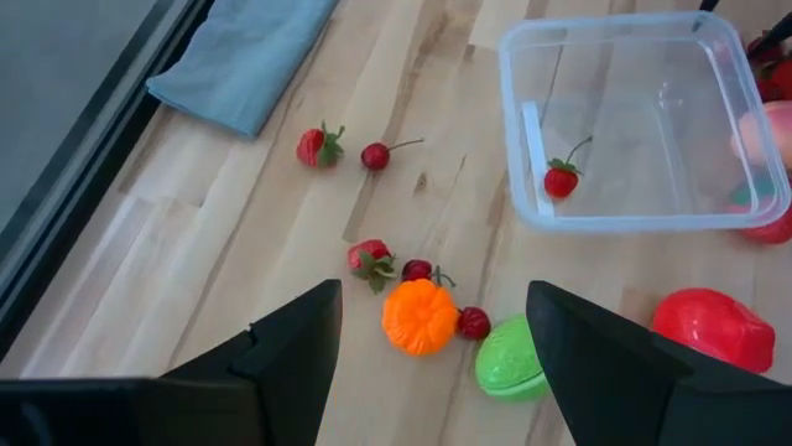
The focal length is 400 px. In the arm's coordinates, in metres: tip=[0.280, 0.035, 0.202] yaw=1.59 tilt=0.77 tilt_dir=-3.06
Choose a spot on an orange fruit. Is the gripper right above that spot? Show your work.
Orange fruit: at (420, 315)
Going straight down, the gripper lands at: (432, 364)
Offset right in the picture ≈ -0.007 m
Offset up in the picture ≈ 0.028 m
Picture right, in the arm's axes = (cos(yaw), sin(yaw)) = (cos(1.59), sin(1.59)) = (-0.019, 1.000)
Picture up, in the arm's axes = (-sin(yaw), cos(yaw)) = (-1.000, -0.019)
Move = offset right × picture right + offset up × picture up = -0.007 × (-0.019, 1.000) + 0.028 × (-1.000, -0.019) = (-0.028, -0.008) m
New position = tip + move = (0.280, 0.035) + (-0.028, -0.008) = (0.252, 0.027) m
Length of the move = √((-0.028)² + (-0.008)²) = 0.029 m
Lined up (within 0.02 m)? 0.029 ≥ 0.02, so no
